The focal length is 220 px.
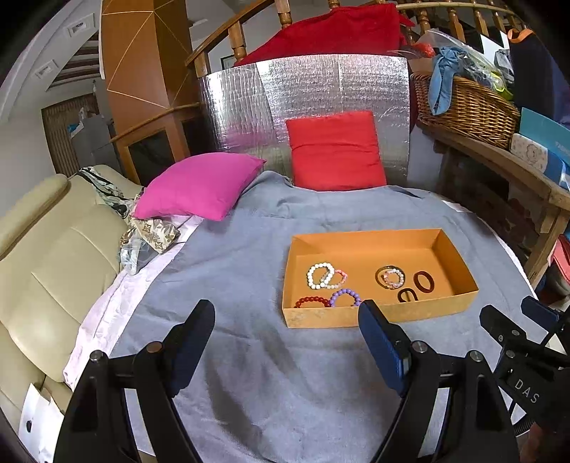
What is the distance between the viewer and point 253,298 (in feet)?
1.450

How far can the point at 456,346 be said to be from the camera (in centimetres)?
26.2

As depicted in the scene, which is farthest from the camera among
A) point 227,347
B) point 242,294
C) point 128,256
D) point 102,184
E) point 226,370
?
point 102,184

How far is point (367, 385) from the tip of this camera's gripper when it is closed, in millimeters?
253

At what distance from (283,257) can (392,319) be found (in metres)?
0.296

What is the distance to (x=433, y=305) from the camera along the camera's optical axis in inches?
11.69

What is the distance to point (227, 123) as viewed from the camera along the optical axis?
3.090 feet

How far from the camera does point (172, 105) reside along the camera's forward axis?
722mm

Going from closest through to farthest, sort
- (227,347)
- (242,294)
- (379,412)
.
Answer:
(379,412)
(227,347)
(242,294)

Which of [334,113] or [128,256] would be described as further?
[334,113]

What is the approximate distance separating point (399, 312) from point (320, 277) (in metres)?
0.183

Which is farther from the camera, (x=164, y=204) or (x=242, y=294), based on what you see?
(x=164, y=204)

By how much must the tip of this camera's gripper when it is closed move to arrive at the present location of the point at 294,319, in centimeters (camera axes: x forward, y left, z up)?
(22.1, -1.6, -9.1)

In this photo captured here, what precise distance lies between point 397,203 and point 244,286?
0.560 meters

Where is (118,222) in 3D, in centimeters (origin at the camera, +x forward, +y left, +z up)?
(67.9, 66.1, 9.0)

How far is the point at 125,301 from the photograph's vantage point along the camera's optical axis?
0.482 metres

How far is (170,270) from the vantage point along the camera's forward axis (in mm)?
544

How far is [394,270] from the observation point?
42.2cm

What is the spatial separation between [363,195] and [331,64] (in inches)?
24.97

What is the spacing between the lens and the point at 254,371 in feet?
1.028

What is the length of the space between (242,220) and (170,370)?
0.621 metres

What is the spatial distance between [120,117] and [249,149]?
0.724m

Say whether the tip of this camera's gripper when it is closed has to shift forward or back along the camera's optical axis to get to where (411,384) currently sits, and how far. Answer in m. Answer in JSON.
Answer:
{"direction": "back", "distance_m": 0.077}

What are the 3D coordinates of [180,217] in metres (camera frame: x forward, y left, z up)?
(0.699, 0.366, 0.095)

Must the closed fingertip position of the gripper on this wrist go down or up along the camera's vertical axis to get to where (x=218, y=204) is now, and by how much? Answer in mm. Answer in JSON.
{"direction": "up", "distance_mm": 142}

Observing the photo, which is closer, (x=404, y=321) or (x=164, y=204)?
(x=404, y=321)

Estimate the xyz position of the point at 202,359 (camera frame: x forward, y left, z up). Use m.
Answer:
(0.337, 0.148, -0.207)
